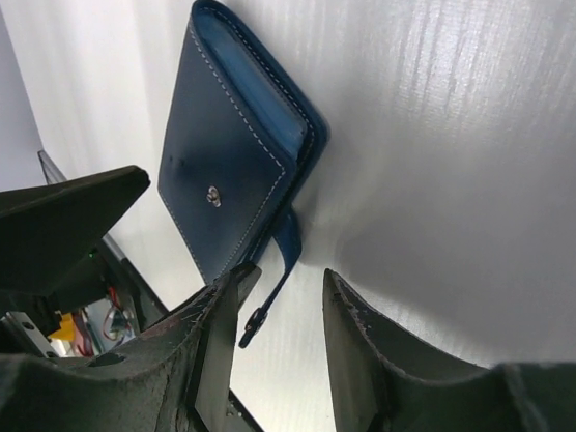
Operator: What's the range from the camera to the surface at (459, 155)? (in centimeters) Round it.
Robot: Roughly 10 cm.
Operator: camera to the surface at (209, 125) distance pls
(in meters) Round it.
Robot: Depth: 0.16 m.
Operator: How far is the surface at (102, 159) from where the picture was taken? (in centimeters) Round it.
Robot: About 37 cm from the camera.
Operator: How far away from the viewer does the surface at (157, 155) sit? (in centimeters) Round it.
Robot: Its depth is about 26 cm.
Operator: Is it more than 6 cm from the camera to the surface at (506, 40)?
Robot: Yes
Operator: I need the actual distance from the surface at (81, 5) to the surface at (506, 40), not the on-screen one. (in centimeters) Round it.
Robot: They're about 30 cm apart.
